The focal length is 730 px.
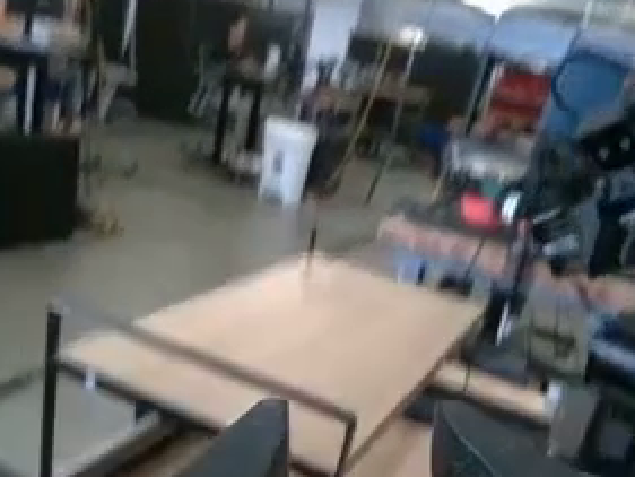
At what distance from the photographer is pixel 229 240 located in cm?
450.1

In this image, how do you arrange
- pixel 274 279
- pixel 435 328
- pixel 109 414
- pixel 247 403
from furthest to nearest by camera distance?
pixel 109 414 → pixel 274 279 → pixel 435 328 → pixel 247 403

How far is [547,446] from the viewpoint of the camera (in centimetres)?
76.9

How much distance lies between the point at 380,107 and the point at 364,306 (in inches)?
174.72

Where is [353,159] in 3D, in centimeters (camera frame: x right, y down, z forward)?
(24.3, -52.8, 507.9)

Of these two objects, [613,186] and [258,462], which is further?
[613,186]

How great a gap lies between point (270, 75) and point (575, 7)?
77.89 inches

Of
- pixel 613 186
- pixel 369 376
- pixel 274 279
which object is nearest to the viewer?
pixel 369 376

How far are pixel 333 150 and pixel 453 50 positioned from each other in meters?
1.001

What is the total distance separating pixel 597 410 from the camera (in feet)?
2.423

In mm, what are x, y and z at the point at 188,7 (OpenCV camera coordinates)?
(-873, -1544, 5078)

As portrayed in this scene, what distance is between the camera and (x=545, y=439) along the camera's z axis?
0.784 metres

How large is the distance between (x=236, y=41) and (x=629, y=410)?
15.414 feet

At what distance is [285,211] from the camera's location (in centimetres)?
490.7

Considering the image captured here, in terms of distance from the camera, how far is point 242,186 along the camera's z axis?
5.261m

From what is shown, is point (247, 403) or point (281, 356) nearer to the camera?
point (247, 403)

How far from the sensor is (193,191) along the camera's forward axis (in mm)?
5040

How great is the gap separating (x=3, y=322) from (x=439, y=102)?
3110mm

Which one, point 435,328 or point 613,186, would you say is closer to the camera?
point 613,186

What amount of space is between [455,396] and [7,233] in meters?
3.468

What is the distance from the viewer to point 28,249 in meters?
3.938

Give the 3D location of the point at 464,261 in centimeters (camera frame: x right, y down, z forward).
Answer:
(39.4, 6.4, 198.4)

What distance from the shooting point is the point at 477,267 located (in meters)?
1.980
